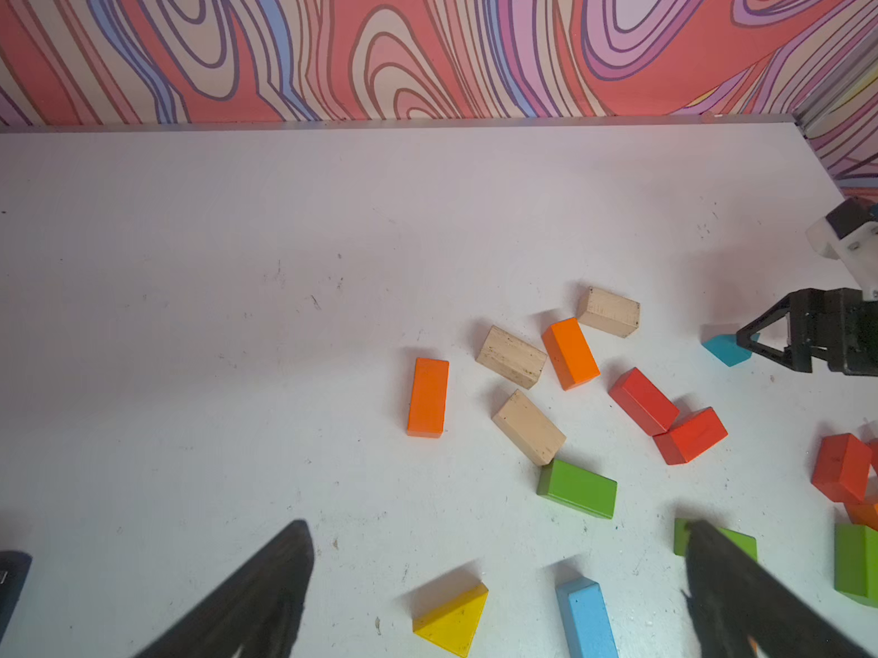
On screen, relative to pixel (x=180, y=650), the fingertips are higher.
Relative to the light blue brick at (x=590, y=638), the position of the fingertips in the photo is higher.
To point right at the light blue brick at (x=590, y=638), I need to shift 7.2 centimetres right and 23.2 centimetres down.
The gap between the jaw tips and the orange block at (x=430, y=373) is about 23.7 centimetres.
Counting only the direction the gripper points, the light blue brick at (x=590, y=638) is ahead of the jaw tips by 9.0 centimetres.
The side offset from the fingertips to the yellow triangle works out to 3.2 centimetres left.
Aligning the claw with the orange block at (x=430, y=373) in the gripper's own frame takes 5.5 centimetres left and 9.1 centimetres down.
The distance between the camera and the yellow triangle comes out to 26.6 centimetres.
